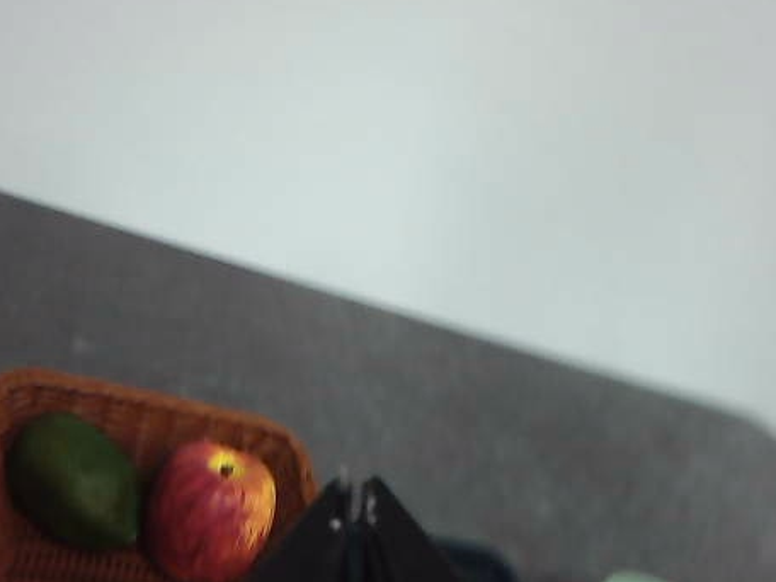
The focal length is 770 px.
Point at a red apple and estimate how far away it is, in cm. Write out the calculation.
Location: (213, 496)
Edge pixels: (152, 496), (268, 535)
Size in pixels = √((268 − 152)² + (535 − 496)²) = 122 px
Real size ≈ 6.7 cm
Depth = focal length × real size ÷ size in pixels = 770 × 6.7 ÷ 122 = 42.3 cm
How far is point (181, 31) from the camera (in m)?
0.657
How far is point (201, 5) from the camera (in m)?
0.650
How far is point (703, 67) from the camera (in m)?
0.791
